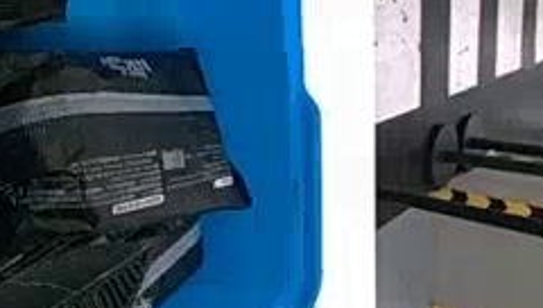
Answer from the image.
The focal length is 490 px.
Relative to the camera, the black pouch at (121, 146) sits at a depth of 19 centimeters.
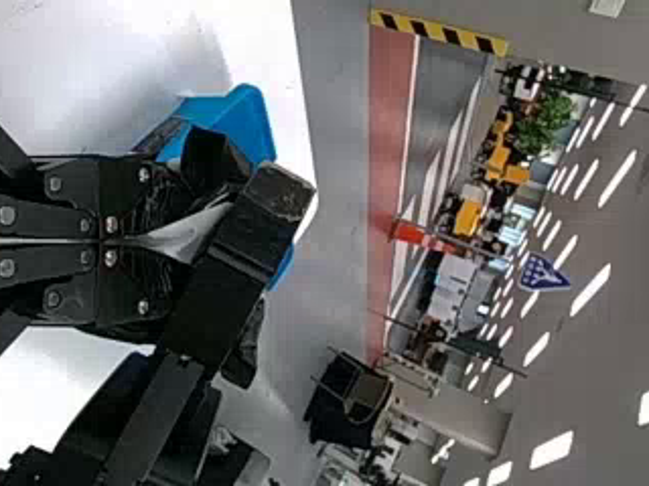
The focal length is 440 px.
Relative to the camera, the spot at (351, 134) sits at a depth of 303 centimeters.
